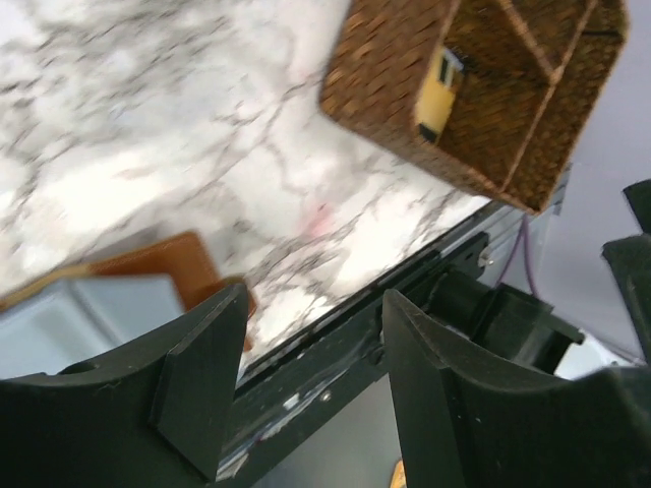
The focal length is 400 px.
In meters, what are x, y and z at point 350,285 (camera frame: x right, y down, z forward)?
(0.021, 0.034, 0.375)

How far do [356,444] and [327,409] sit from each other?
0.128 m

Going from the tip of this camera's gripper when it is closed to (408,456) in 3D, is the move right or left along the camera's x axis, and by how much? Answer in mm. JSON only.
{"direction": "right", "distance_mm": 27}

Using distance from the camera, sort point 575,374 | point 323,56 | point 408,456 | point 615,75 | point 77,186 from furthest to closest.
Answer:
point 615,75, point 575,374, point 323,56, point 77,186, point 408,456

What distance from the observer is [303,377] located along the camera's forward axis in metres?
0.387

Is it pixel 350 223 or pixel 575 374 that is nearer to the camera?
pixel 350 223

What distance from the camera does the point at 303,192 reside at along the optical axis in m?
0.293

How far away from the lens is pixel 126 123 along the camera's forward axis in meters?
0.200

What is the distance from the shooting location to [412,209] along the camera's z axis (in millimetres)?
391

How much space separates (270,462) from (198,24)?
0.387m

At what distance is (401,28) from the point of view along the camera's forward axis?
8.71 inches

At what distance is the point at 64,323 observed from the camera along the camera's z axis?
0.204 meters

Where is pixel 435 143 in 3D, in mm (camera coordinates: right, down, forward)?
(99, -96, 364)

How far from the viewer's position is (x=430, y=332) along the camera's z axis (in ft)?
0.320

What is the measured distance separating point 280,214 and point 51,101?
14.8 centimetres

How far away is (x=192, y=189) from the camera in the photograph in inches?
9.31

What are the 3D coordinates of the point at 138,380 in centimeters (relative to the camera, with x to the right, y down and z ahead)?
(-3.2, 2.3, 6.8)

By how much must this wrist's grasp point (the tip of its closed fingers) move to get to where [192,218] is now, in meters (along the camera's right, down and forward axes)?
(-0.077, -0.038, 0.095)

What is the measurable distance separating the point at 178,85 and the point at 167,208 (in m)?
0.068

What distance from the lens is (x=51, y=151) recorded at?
18.4 cm

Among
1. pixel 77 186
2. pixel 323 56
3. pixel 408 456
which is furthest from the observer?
pixel 323 56

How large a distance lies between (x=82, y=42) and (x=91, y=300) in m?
0.127

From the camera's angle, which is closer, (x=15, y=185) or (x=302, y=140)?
(x=15, y=185)

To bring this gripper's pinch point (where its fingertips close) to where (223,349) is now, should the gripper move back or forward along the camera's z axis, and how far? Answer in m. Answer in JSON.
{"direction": "back", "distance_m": 0.031}

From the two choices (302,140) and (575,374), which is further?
(575,374)

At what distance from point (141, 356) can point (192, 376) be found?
1.6 centimetres

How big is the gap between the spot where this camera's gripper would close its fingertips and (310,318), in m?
0.212
